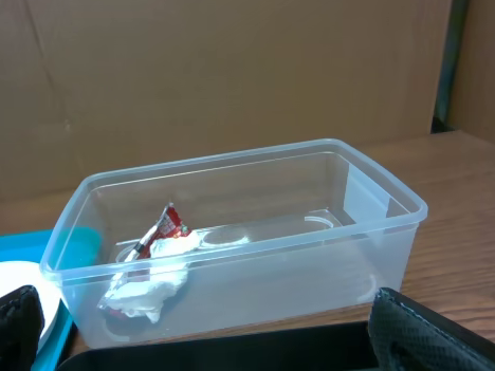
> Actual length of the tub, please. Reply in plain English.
close to 29.8 cm
